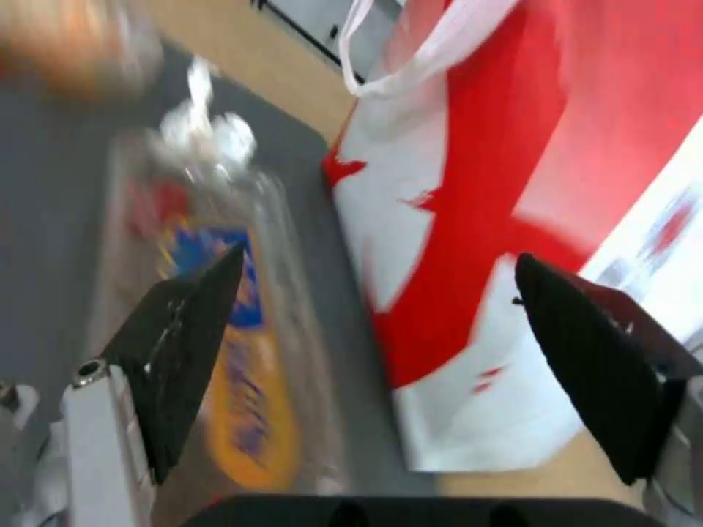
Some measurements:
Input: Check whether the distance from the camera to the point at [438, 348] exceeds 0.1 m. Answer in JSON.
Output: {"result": true}
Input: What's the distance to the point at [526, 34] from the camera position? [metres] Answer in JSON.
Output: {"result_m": 0.18}
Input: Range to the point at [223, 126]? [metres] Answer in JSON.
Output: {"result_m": 0.28}
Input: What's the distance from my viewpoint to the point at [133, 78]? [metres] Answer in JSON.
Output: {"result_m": 0.28}
